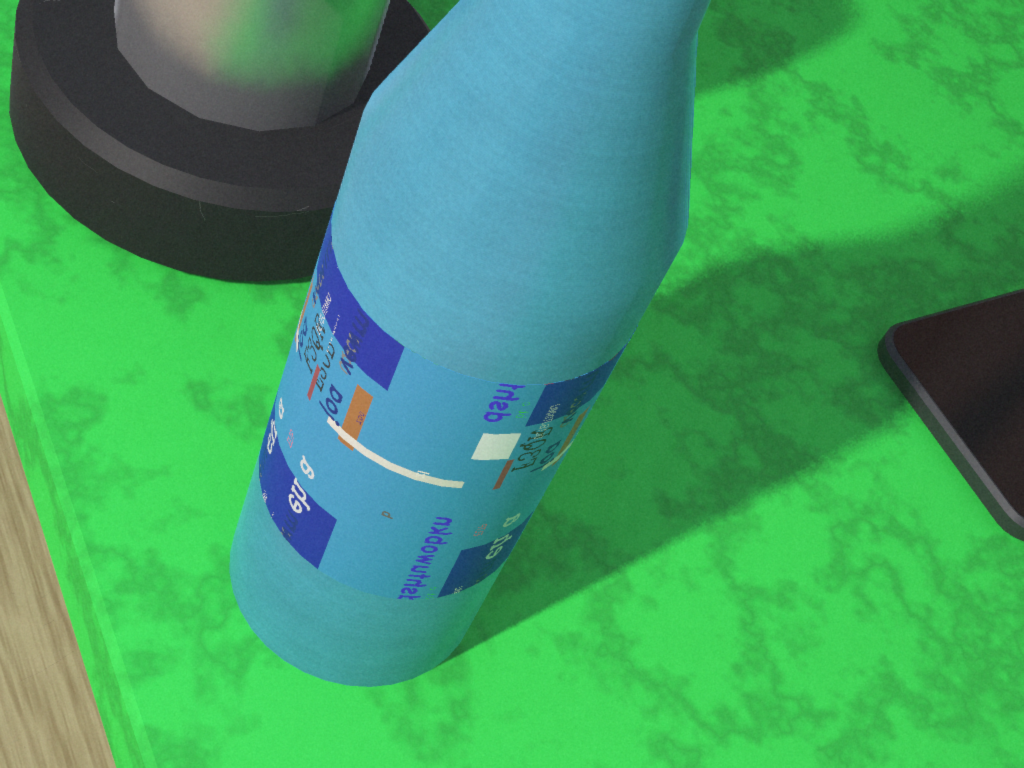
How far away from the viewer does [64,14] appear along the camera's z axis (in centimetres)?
41.9

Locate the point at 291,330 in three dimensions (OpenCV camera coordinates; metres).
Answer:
(-0.058, -0.014, 0.423)

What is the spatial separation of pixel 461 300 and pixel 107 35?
19.7cm

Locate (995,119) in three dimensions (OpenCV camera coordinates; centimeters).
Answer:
(17.3, -9.5, 57.6)

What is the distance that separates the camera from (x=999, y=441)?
46.4cm

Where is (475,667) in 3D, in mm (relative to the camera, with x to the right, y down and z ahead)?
(-9, 66, 377)

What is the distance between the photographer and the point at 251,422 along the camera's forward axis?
401mm

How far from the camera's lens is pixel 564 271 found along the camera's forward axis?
26.0cm

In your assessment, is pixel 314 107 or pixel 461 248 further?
pixel 314 107

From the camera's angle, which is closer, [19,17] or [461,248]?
[461,248]

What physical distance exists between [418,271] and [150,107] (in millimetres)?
169

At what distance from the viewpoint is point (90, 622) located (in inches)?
14.41

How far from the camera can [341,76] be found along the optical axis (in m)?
0.414

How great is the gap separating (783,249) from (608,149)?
260mm

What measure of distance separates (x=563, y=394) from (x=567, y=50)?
0.070 meters

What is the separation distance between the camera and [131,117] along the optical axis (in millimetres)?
403

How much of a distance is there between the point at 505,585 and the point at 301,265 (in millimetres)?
102

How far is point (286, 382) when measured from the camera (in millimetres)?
321

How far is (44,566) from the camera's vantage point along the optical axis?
1.094m

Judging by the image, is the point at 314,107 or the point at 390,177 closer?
the point at 390,177

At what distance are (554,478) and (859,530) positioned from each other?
8.7 centimetres
